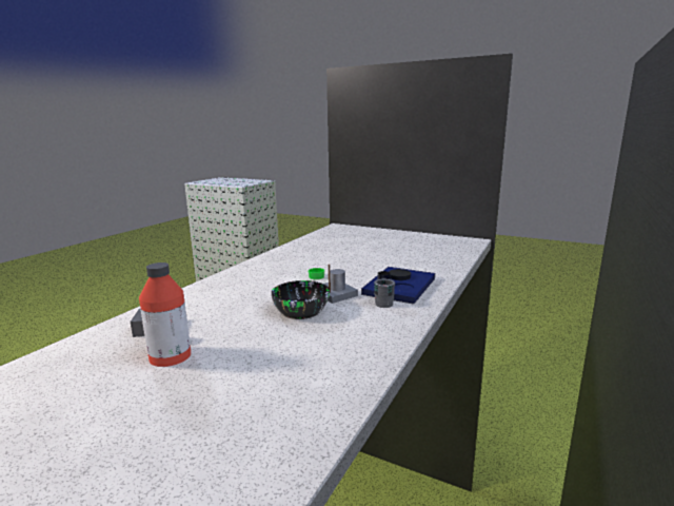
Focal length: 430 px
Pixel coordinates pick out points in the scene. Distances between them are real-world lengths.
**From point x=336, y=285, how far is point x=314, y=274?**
about 120 mm

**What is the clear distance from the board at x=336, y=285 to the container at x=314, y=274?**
about 57 mm

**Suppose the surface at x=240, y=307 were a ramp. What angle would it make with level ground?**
about 0°

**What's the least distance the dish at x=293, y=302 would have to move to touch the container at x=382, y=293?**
about 88 mm

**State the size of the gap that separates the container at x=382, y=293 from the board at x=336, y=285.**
about 47 mm

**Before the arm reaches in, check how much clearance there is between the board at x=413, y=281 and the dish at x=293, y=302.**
about 88 mm

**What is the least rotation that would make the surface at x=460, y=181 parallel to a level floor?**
about 90°

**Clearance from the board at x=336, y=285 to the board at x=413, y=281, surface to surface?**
about 8 mm

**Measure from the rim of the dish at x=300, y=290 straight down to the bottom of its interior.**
about 34 mm

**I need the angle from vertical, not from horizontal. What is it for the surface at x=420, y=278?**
about 89°

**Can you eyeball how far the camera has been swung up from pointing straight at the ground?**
about 73°

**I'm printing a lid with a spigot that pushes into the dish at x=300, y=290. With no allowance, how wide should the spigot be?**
about 101 mm

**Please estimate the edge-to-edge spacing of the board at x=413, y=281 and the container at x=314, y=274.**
about 118 mm

